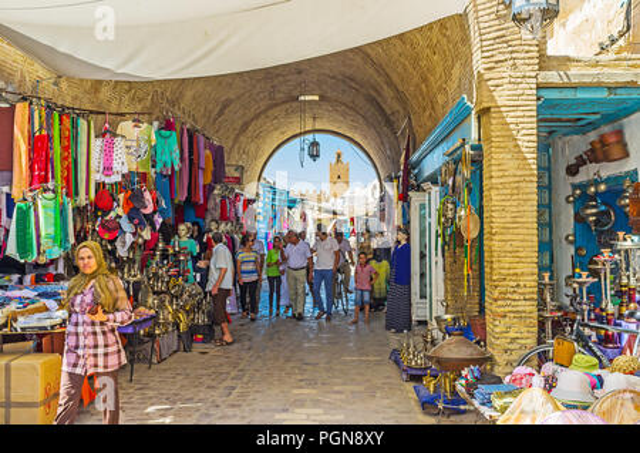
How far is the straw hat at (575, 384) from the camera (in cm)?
381.6
